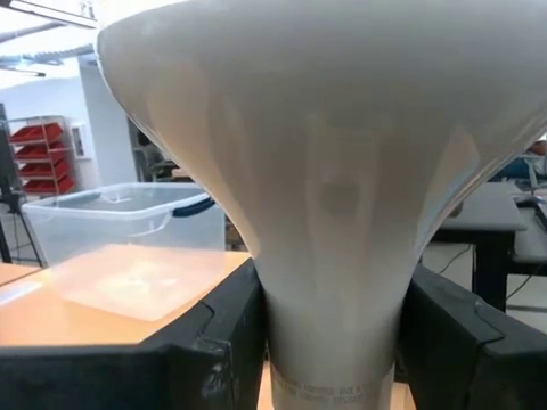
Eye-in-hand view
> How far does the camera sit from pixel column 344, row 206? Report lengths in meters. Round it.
approximately 0.06 meters
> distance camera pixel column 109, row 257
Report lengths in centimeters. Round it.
approximately 85 centimeters
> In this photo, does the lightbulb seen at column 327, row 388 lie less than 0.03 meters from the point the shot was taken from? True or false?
false
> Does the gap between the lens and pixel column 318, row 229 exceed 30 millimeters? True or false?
true
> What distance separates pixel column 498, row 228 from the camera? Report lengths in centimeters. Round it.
approximately 83 centimeters
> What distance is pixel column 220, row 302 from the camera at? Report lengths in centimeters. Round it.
approximately 7 centimeters
